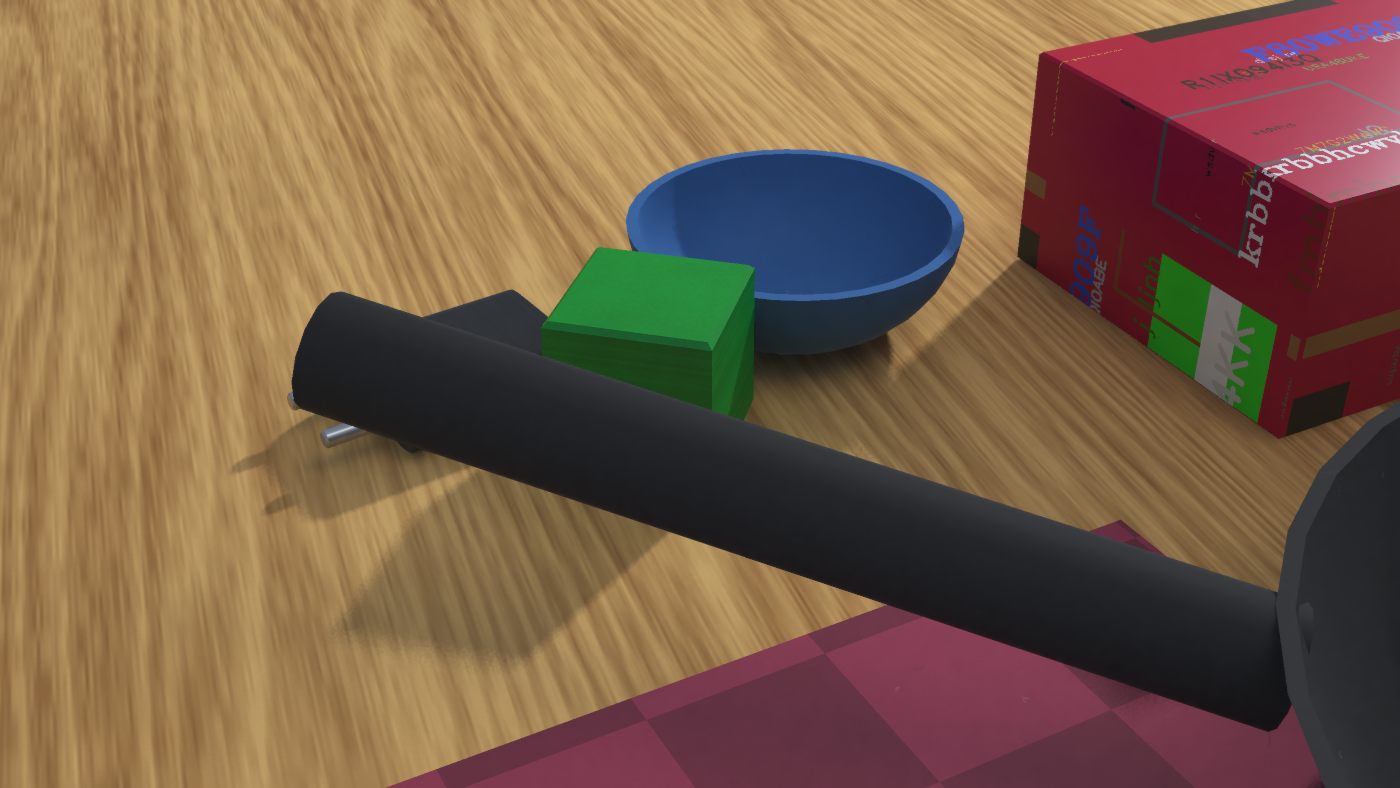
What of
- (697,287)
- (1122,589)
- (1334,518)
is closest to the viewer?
(1122,589)

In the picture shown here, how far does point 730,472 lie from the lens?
272mm

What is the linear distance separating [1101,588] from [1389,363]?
0.165 m

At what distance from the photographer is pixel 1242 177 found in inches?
14.73

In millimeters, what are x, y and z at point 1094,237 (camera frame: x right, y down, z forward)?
(102, -40, 428)

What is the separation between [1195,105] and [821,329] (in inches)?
4.15

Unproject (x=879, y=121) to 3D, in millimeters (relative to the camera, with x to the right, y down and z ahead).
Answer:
(59, -89, 544)

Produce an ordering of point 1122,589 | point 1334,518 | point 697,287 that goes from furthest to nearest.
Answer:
point 697,287
point 1334,518
point 1122,589

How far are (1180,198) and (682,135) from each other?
189mm

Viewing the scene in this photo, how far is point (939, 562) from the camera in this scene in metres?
0.267

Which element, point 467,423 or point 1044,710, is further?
point 1044,710

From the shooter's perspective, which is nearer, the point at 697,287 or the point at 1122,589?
the point at 1122,589

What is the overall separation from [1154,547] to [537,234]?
8.12 inches

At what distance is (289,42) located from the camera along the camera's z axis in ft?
1.998

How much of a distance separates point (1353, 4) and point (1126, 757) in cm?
25.8

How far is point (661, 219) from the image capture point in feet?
1.439

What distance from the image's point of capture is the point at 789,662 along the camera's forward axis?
0.320 m

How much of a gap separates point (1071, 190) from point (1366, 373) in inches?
3.47

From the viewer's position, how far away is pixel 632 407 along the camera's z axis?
0.909 ft

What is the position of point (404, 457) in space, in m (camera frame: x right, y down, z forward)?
(-0.068, 0.015, 0.382)

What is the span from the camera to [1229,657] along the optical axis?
0.260 m

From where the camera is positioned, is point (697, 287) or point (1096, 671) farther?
point (697, 287)

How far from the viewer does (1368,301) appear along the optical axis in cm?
37.5
